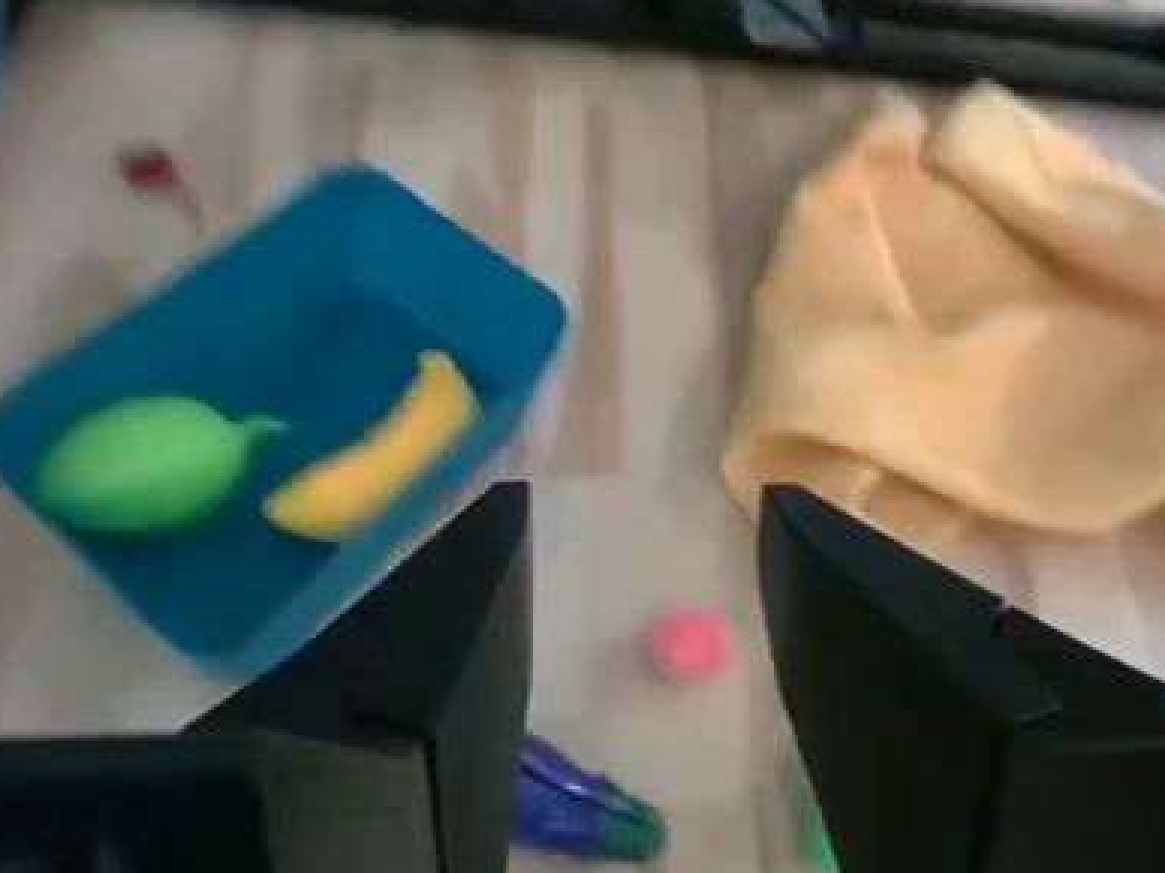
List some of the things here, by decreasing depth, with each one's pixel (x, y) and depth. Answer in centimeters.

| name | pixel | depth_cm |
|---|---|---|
| small red object | [142, 167] | 46.5 |
| yellow toy banana | [332, 498] | 36.4 |
| small red object | [684, 645] | 36.0 |
| green object | [127, 468] | 33.7 |
| green object | [642, 835] | 31.6 |
| purple toy eggplant | [564, 808] | 31.6 |

